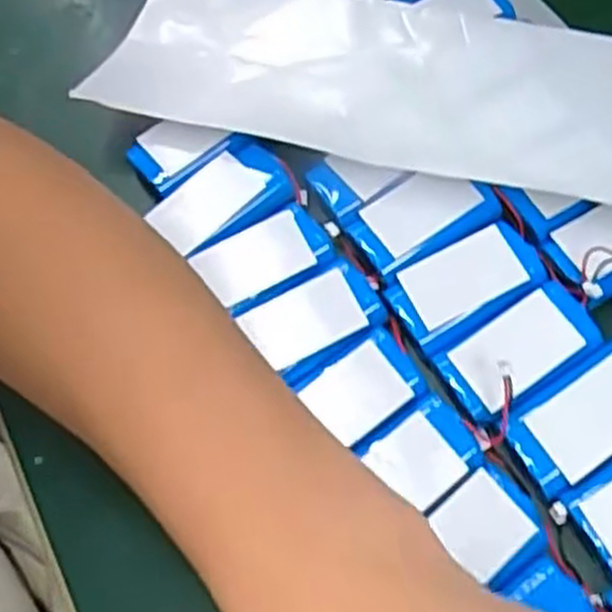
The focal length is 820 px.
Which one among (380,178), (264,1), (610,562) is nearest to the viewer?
(610,562)

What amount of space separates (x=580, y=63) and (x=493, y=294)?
12.7 centimetres

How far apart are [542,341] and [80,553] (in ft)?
0.67

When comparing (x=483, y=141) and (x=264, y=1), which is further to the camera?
(x=264, y=1)

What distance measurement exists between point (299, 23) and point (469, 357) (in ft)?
0.66

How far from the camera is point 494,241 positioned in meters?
0.36

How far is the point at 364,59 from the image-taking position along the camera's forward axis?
40.2 centimetres

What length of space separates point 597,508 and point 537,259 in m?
0.11

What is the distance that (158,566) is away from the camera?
356 millimetres

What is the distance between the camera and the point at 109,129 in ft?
1.37

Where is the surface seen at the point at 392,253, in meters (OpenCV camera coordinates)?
(0.040, -0.024, 0.371)

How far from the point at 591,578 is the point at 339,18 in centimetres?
28.5

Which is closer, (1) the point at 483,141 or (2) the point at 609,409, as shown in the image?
(2) the point at 609,409

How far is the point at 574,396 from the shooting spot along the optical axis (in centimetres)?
33.0

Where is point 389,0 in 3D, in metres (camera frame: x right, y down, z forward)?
(0.044, -0.161, 0.415)

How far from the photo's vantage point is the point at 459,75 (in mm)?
394

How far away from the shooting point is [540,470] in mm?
328

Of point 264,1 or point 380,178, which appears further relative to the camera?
point 264,1

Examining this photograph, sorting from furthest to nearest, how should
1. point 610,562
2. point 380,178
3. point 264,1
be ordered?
point 264,1 → point 380,178 → point 610,562

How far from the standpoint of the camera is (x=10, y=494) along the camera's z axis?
0.49m

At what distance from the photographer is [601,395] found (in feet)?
1.07

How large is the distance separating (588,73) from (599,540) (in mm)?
209

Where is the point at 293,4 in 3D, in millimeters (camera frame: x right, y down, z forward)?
(-7, -162, 431)
